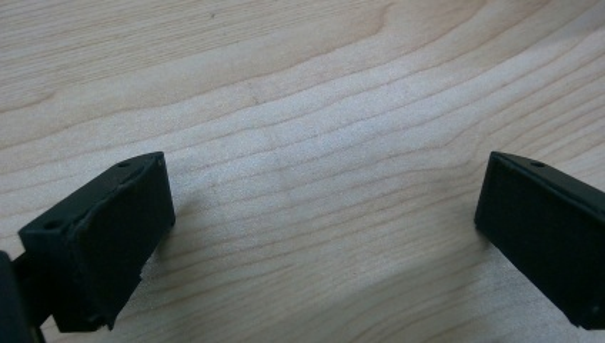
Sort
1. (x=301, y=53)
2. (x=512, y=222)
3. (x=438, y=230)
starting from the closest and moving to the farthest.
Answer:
1. (x=512, y=222)
2. (x=438, y=230)
3. (x=301, y=53)

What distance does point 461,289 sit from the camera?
0.091 m

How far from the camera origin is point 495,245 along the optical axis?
89 millimetres

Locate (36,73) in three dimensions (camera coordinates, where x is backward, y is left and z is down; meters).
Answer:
(-0.116, 0.100, -0.037)

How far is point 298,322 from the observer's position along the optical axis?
0.284ft

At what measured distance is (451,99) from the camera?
11.4 cm

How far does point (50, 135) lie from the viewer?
0.106 meters

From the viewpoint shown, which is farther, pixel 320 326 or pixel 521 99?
pixel 521 99

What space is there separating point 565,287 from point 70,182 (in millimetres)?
135

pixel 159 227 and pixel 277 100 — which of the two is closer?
pixel 159 227

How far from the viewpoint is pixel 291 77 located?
4.60 inches

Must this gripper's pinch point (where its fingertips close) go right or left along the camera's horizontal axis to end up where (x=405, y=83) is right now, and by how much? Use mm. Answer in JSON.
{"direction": "right", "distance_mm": 29}

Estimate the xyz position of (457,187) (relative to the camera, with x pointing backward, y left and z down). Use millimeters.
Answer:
(-102, -51, 5)

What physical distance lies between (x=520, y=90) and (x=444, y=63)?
1.16 inches

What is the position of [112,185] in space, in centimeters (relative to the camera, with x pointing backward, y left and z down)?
(-6.5, 4.0, 0.3)

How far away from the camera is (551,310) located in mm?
89

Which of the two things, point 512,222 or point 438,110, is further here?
point 438,110

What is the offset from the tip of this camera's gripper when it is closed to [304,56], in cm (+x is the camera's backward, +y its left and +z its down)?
(-0.9, 0.9, -4.7)

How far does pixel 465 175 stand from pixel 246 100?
80 millimetres

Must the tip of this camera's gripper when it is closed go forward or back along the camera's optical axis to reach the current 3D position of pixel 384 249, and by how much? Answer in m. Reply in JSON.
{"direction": "back", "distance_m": 0.017}

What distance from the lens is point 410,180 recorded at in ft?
0.336

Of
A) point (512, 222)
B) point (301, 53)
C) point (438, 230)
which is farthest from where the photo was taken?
point (301, 53)

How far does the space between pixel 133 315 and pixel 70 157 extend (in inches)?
2.23

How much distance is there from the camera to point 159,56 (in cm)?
11.9

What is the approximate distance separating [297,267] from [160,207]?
0.137ft

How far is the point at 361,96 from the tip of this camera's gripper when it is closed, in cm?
3.2
